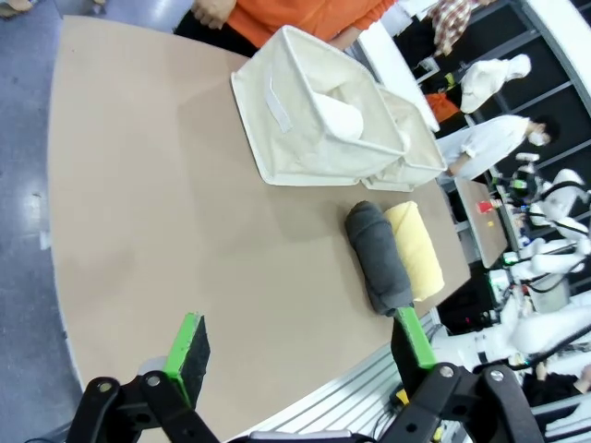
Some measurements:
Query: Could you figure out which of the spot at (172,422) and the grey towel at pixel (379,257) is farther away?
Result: The grey towel at pixel (379,257) is further.
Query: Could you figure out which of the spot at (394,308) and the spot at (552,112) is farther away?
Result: The spot at (552,112) is further.
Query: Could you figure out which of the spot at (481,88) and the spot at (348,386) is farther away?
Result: The spot at (481,88) is further.
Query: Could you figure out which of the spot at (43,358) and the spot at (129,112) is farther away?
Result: The spot at (43,358) is further.
